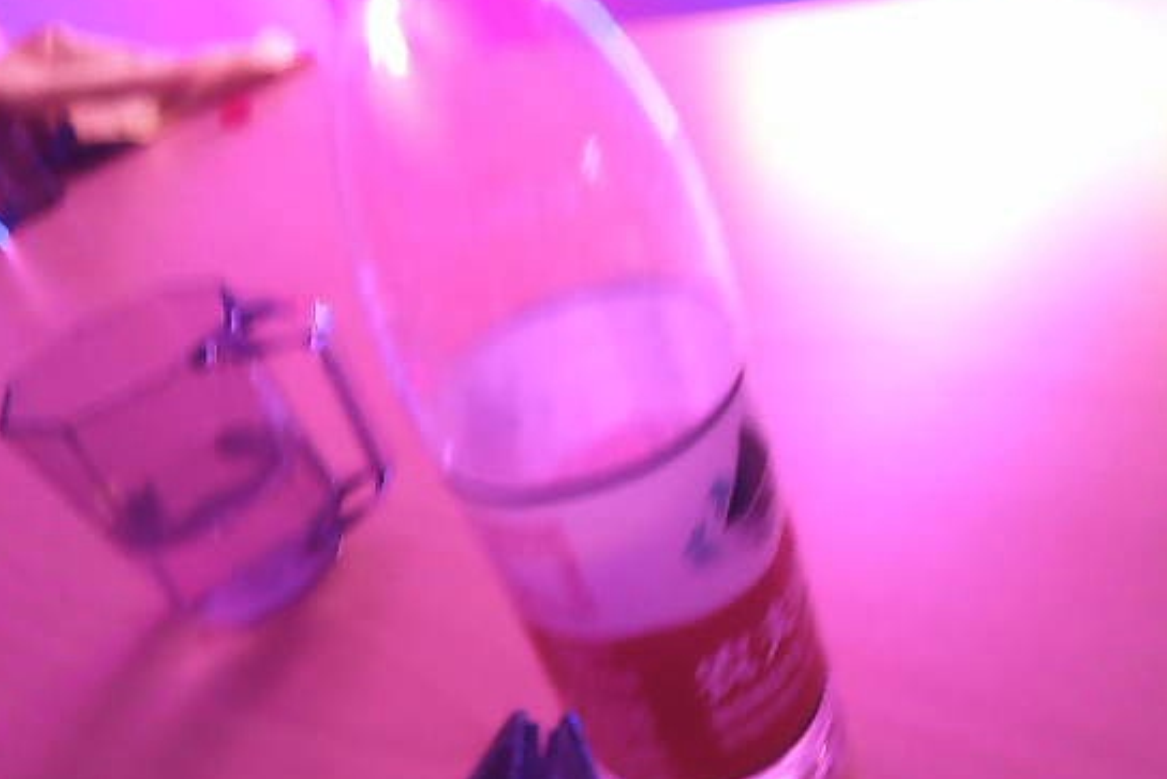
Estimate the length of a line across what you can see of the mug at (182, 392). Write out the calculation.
Actual size ≈ 12.0 cm
Endpoints: (97, 310), (340, 544)
Apparent size = √((340 - 97)² + (544 - 310)²) = 337 px
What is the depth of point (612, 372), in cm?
15.0
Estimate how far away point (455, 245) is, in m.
0.140
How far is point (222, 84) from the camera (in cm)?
100.3
